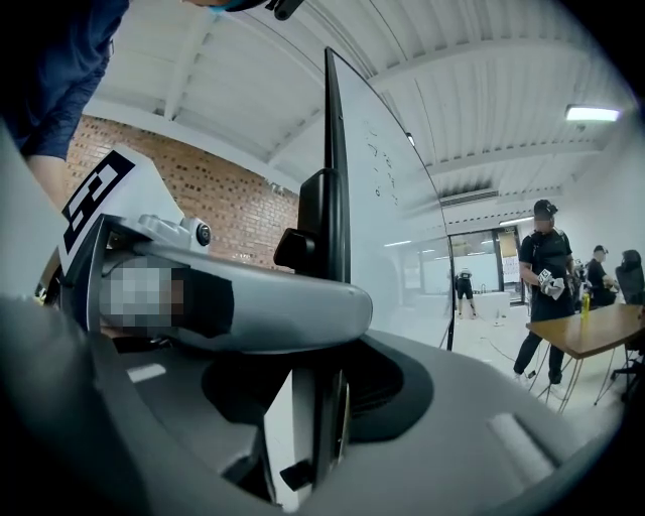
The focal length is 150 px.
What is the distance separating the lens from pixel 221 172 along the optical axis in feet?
4.241

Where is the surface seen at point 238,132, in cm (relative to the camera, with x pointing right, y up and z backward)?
(-98.9, 143.9, -135.9)

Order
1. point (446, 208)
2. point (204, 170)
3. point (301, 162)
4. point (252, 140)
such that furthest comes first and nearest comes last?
point (446, 208) → point (301, 162) → point (252, 140) → point (204, 170)

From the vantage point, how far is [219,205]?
4.214 feet

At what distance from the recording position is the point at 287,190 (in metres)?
1.976

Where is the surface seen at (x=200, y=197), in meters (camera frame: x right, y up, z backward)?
(-1.142, 0.542, -1.140)

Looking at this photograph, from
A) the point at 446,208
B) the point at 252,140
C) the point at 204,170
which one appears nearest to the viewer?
the point at 204,170

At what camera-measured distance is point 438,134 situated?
1.276 metres

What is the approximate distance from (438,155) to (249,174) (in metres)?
2.509

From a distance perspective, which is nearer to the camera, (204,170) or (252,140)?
(204,170)

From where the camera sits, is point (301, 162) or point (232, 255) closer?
point (232, 255)

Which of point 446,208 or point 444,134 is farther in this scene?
point 446,208

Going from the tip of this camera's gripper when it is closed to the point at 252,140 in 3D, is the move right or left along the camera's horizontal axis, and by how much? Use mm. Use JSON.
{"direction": "left", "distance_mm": 860}

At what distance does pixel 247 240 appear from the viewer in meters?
1.498

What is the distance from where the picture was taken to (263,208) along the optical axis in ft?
5.494

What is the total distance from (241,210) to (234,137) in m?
0.928

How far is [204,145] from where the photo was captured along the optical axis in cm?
113.7

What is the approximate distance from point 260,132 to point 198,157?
2.505 ft

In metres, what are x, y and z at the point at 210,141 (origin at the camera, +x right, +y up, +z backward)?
(-1.212, 1.224, -1.183)

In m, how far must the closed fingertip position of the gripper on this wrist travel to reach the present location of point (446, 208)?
3.416

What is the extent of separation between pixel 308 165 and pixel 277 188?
1.973 feet

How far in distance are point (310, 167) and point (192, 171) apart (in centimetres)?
152.4

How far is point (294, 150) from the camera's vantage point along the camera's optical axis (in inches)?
67.61

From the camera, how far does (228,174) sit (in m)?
1.356

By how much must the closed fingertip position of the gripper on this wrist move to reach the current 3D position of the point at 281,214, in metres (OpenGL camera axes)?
(-0.520, 0.579, -1.768)

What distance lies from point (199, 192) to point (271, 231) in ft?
2.859
